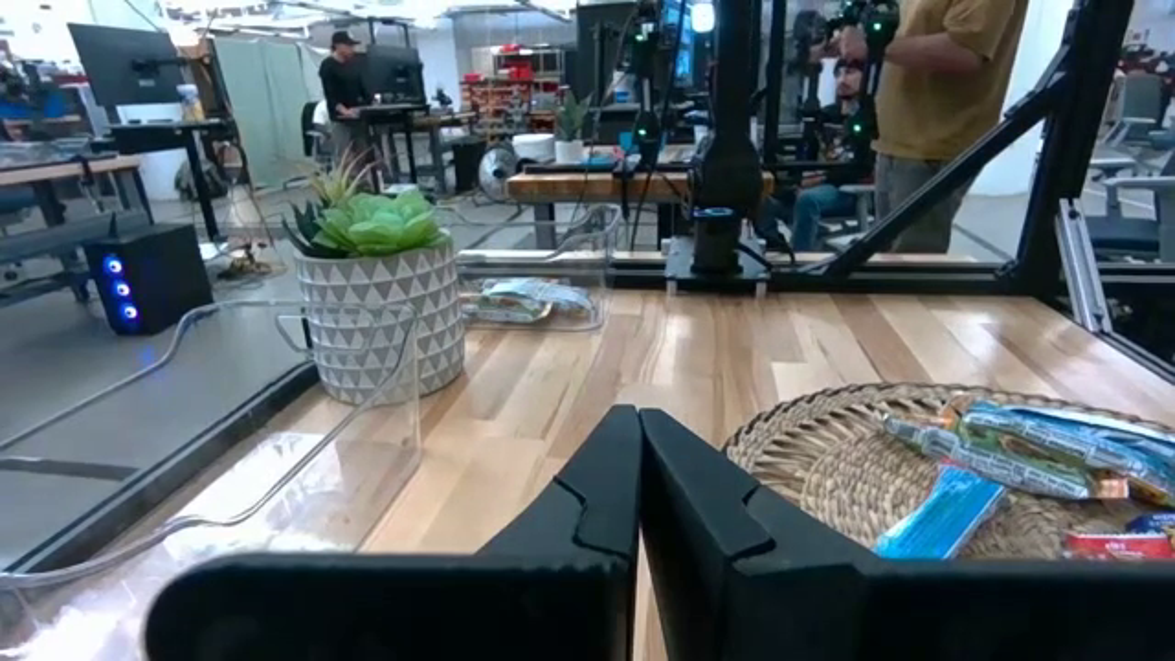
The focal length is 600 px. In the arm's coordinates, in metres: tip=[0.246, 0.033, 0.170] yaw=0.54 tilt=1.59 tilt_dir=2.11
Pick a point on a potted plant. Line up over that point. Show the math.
Potted plant: pixel (373, 259)
Where the gripper would land: below the image
Gap right in the image ≈ -0.182 m
Gap up in the image ≈ 0.353 m
Image right, in the arm's axes = (cos(yaw), sin(yaw)) = (cos(0.54), sin(0.54)) = (0.858, 0.514)
Image up, in the arm's axes = (-sin(yaw), cos(yaw)) = (-0.514, 0.858)
Move = gap right * image right + gap up * image up = -0.182 * (0.858, 0.514) + 0.353 * (-0.514, 0.858) = (-0.338, 0.209) m
Goal = tip + move = (0.246, 0.033) + (-0.338, 0.209) = (-0.092, 0.242) m
Distance to move = sqrt((-0.338)^2 + 0.209^2) = 0.397 m
Lined up already (within 0.02 m)? 0.397 >= 0.02, so no
